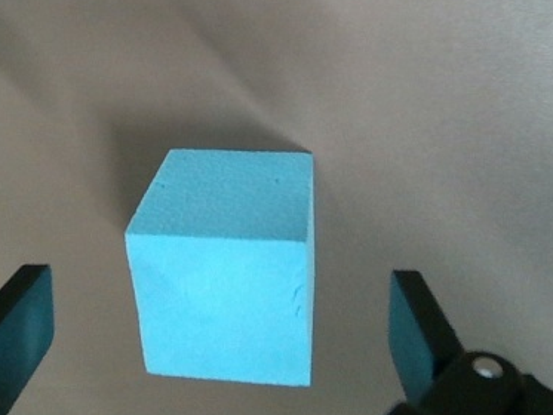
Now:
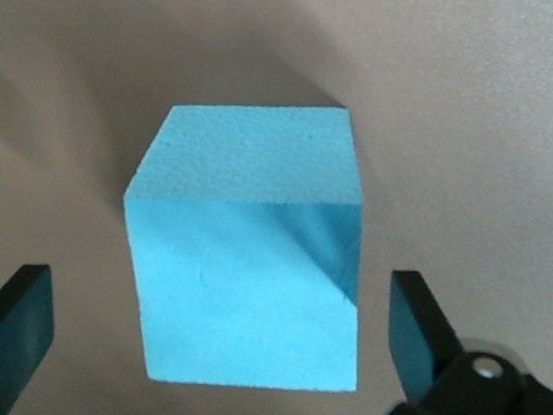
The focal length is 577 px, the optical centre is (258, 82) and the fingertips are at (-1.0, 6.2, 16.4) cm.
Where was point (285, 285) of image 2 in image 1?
[250, 303]
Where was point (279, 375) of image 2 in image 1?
[248, 372]
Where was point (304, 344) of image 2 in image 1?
[267, 349]
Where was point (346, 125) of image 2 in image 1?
[308, 169]
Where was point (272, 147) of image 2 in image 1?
[244, 190]
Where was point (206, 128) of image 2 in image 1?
[195, 171]
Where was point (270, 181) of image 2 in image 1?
[239, 221]
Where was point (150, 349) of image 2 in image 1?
[148, 349]
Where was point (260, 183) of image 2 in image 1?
[231, 222]
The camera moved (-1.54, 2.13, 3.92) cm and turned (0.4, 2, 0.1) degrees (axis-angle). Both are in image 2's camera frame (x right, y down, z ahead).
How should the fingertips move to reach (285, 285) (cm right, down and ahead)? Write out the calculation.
In image 1: (250, 303)
Lens distortion: small
Without the rotation = (250, 303) rotated by (-0.4, -2, -0.1) degrees = (230, 308)
Parallax in x = 230 - 285 = -55 px
Pixels from centre = 230 - 258 = -28 px
Depth = (focal length * move right - pixels from centre * move ahead) / parallax = (577 * (-1.54) - (-28) * 3.92) / (-55) = (-888.58 - (-109.76)) / (-55) = -778.82 / (-55) = 14.2 cm
Right of the camera = (x - centre x) * depth / focal length = (285 - 258) * 14.2 / 577 = 0.7 cm
Down from the camera = (y - centre y) * depth / focal length = (285 - 82) * 14.2 / 577 = 5.0 cm
Offset = (right, down, depth) - fingertips = (0.7, 5.0, 14.2) - (-1.0, 6.2, 16.4) = (1.7, -1.2, -2.2) cm
If I closed now, would that point be between the fingertips? maybe
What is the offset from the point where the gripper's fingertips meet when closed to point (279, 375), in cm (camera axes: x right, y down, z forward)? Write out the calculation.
In image 1: (248, 372)
Lens distortion: small
Without the rotation = (248, 372) rotated by (-0.4, -2, -0.1) degrees = (228, 377)
Parallax in x = 228 - 279 = -51 px
Pixels from centre = 228 - 258 = -30 px
Depth = (focal length * move right - pixels from centre * move ahead) / parallax = (577 * (-1.54) - (-30) * 3.92) / (-51) = (-888.58 - (-117.6)) / (-51) = -770.98 / (-51) = 15.1 cm
Right of the camera = (x - centre x) * depth / focal length = (279 - 258) * 15.1 / 577 = 0.5 cm
Down from the camera = (y - centre y) * depth / focal length = (375 - 82) * 15.1 / 577 = 7.7 cm
Offset = (right, down, depth) - fingertips = (0.5, 7.7, 15.1) - (-1.0, 6.2, 16.4) = (1.5, 1.5, -1.3) cm
If I closed now, would that point be between the fingertips? maybe
